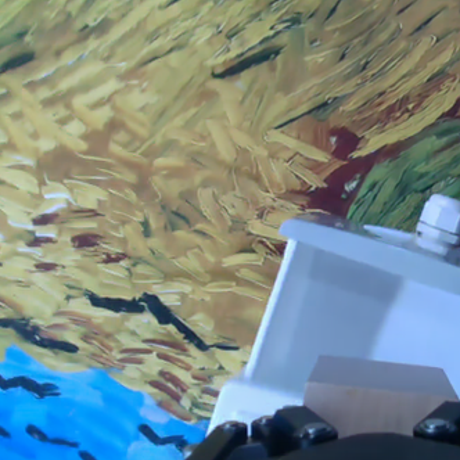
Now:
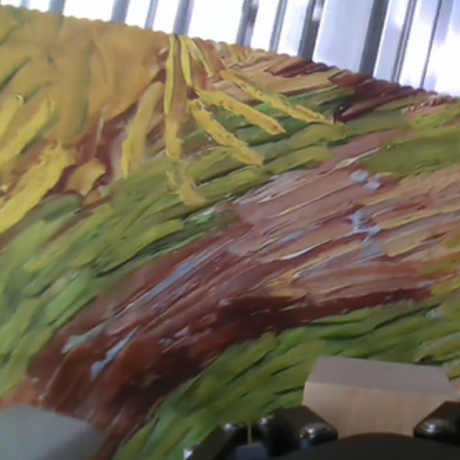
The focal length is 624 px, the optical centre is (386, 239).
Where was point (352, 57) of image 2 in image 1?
out of view
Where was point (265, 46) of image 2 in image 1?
out of view
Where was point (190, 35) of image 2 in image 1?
out of view
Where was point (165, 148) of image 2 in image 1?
out of view
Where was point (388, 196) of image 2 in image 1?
out of view
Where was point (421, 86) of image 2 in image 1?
out of view
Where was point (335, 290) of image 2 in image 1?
out of view
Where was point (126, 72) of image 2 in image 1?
out of view
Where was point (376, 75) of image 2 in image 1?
out of view
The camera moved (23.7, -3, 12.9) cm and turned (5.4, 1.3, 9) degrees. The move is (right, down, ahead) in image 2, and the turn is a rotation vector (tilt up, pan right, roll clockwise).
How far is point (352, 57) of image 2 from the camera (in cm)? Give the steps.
Same point in image 1: out of view, so can't triangulate
Depth ≈ 40.1 cm
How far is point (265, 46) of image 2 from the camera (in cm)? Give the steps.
Same point in image 1: out of view, so can't triangulate
Depth ≈ 40.1 cm
